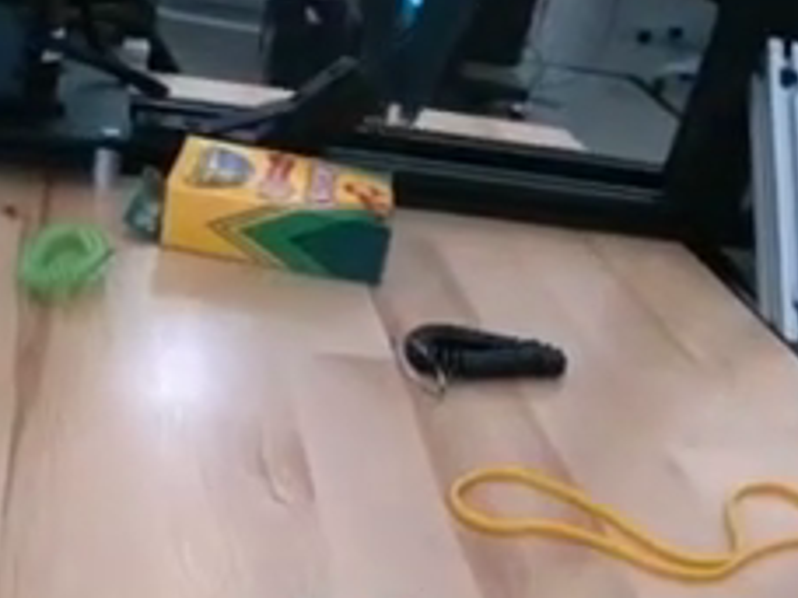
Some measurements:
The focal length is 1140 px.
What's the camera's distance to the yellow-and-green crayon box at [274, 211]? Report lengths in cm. Approximately 47.4 centimeters.
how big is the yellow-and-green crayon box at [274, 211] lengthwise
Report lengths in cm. It's 9.4 centimeters long.
